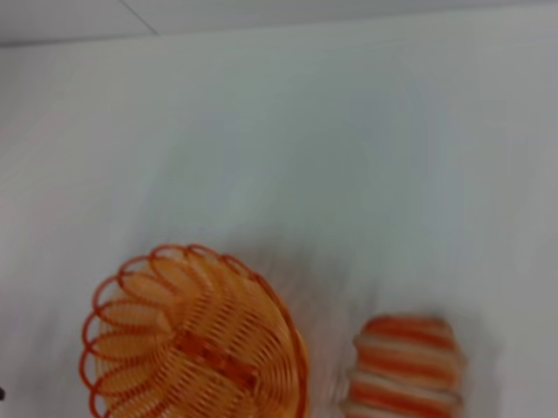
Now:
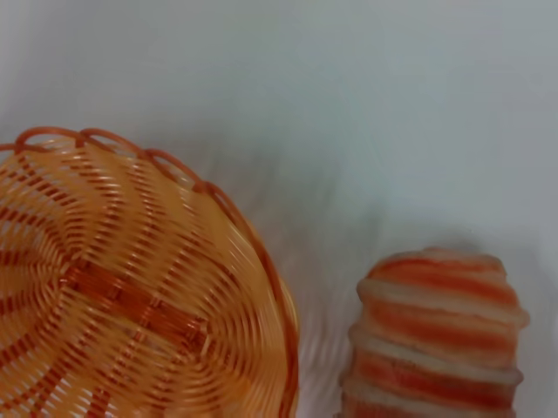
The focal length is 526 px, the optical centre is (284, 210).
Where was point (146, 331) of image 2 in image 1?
[221, 376]
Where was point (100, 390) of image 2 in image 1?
[190, 417]
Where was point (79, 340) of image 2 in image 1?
[179, 383]
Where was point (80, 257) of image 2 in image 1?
[183, 328]
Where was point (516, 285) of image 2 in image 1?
[464, 341]
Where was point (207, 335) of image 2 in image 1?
[258, 378]
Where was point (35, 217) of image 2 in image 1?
[157, 302]
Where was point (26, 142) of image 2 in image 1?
[156, 254]
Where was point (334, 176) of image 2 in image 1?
[345, 270]
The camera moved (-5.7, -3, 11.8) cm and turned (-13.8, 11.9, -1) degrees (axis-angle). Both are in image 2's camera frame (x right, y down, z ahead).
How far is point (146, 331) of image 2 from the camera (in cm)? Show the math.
Same point in image 1: (221, 376)
Lens distortion: small
Corrected for the turn = (221, 376) rotated by (13.8, -11.9, 1) degrees = (109, 246)
Disparity in y = 246 - 331 = -85 px
Pixels from centre = 246 - 210 = 36 px
Depth = (focal length · move down - pixels from centre · move ahead) / disparity = (526 · (-3) - 36 · 11.8) / (-85) = (-1578 - 424.8) / (-85) = -2002.8 / (-85) = 23.6 cm
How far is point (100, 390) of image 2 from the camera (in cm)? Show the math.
Same point in image 1: (190, 417)
Lens distortion: small
Corrected for the turn = (190, 417) rotated by (13.8, -11.9, 1) degrees = (78, 286)
Disparity in y = 286 - 390 = -104 px
Pixels from centre = 286 - 210 = 76 px
Depth = (focal length · move down - pixels from centre · move ahead) / disparity = (526 · (-3) - 76 · 11.8) / (-104) = (-1578 - 896.8) / (-104) = -2474.8 / (-104) = 23.8 cm
